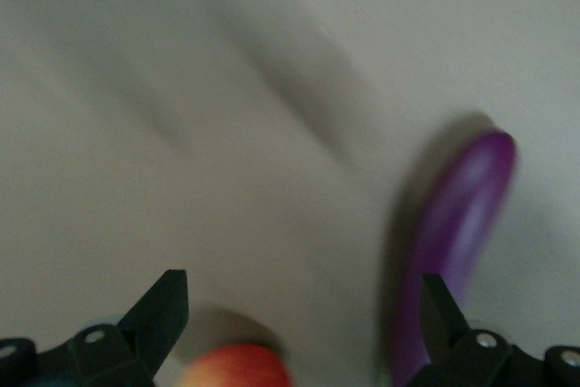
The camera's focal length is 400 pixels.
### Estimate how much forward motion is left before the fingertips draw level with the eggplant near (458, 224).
To be level with the eggplant near (458, 224), the gripper must still advance 0.052 meters.

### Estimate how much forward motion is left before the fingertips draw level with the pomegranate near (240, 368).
To be level with the pomegranate near (240, 368), the gripper must still advance 0.076 meters.

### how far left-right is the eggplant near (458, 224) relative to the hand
The left-right offset of the eggplant near (458, 224) with respect to the end effector is 0.081 meters right.

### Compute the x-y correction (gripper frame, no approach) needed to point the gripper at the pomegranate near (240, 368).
To line the gripper up with the pomegranate near (240, 368) in its own frame, it should move 0.045 meters left and 0.084 meters down.

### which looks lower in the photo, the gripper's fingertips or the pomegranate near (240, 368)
In the photo, the pomegranate near (240, 368) appears lower than the gripper's fingertips.

